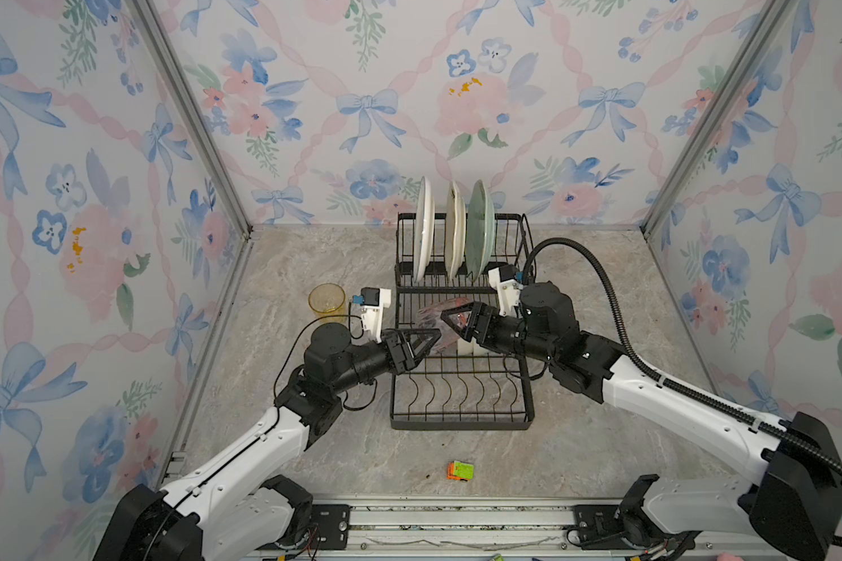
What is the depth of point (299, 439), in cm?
56.2
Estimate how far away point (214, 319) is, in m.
1.09
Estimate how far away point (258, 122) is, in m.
1.01
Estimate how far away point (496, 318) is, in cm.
68.5
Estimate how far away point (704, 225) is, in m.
1.04
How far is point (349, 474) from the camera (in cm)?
81.4
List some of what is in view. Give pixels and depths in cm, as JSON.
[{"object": "small colourful toy cube", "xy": [456, 470], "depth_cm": 79.1}]
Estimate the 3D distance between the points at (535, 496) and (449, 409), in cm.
22.5
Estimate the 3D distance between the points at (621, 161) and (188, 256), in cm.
109.9
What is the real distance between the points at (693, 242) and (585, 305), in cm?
32.3
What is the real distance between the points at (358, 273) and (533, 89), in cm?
61.7
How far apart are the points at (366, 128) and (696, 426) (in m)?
0.88
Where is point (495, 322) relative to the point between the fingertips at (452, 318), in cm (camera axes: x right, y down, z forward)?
6.4, -0.4, -8.2
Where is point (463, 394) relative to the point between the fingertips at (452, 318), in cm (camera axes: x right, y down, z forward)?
3.3, 17.8, 13.9
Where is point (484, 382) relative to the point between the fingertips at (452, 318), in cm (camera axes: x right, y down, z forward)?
8.1, 15.8, 15.9
